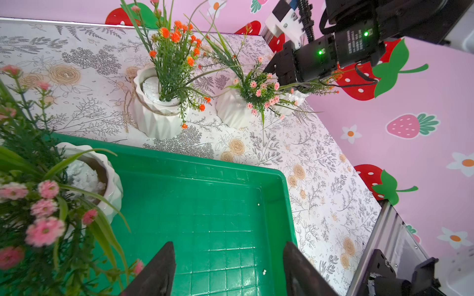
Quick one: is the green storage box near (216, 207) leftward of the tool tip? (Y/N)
Y
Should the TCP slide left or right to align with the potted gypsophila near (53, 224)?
left
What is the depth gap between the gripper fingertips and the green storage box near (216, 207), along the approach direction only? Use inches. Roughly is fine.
about 6 inches
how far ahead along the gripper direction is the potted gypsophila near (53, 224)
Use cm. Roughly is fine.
about 2 centimeters
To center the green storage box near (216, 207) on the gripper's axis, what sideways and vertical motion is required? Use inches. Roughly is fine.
1 inch to the left, 5 inches down
